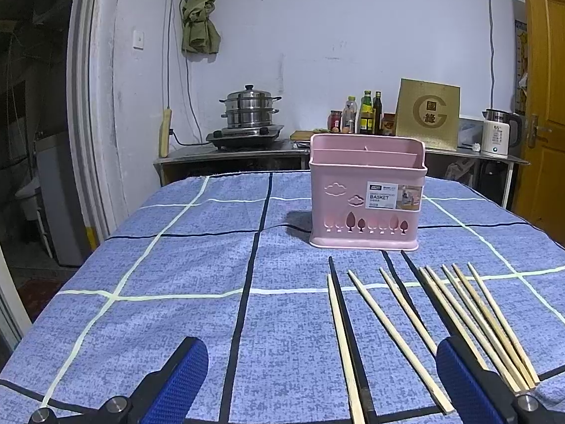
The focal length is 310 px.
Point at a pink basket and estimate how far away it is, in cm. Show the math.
Position in the image: (366, 179)
Endpoints: (312, 190), (422, 193)
Span in the image = √((422 - 312)² + (193 - 190)²) = 110 px
Actual span ≈ 13.8 cm
Depth = focal length · actual span / span in the image = 310 · 13.8 / 110 = 38.9 cm
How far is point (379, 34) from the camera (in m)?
1.395
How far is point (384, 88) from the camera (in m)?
1.542
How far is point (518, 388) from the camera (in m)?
0.184
